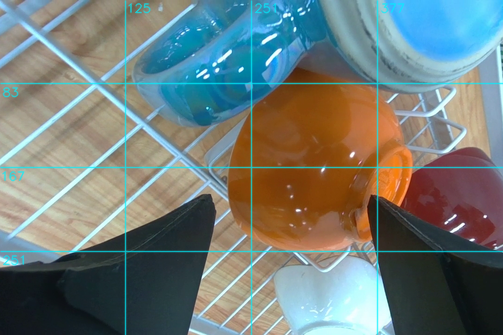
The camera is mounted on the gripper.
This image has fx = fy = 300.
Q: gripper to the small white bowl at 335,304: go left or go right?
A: Right.
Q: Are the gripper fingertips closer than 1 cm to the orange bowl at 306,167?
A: No.
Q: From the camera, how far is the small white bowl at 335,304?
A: Approximately 20.7 cm.
